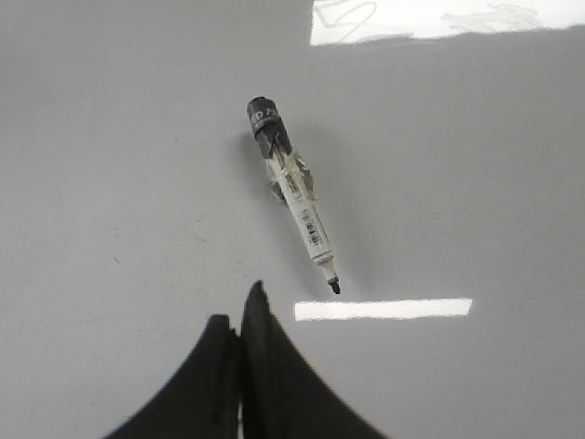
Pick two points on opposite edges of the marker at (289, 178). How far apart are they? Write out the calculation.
True span ≈ 12.9 cm
Opposite edges: (259, 97), (329, 285)
Span in the image = √((329 - 259)² + (285 - 97)²) = 201 px
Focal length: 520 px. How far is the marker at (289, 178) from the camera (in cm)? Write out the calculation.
Depth = focal length × true span / span in the image = 520 × 12.9 / 201 = 33.4 cm
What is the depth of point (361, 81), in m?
0.37
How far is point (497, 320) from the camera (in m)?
0.34
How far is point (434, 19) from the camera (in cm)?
38.3
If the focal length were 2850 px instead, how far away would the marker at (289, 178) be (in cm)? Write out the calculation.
Depth = focal length × true span / span in the image = 2850 × 12.9 / 201 = 182.9 cm
